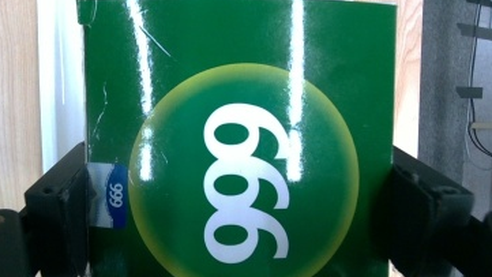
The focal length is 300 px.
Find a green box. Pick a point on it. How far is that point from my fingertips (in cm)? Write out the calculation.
Where the fingertips would meet: pixel (229, 152), depth: about 11.2 cm
Green box: pixel (240, 83), depth: about 7.0 cm
Forward = object depth - fingertip depth = 7.0 - 11.2 = -4.2 cm
Right of the fingertips: about -0.1 cm
Down from the fingertips: about -1.9 cm
Total distance = sqrt(forward^2 + right^2 + down^2) = sqrt((-4.2)^2 + (-0.1)^2 + (-1.9)^2) = 4.6 cm
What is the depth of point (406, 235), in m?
0.07
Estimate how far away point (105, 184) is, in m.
0.07
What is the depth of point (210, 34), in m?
0.07
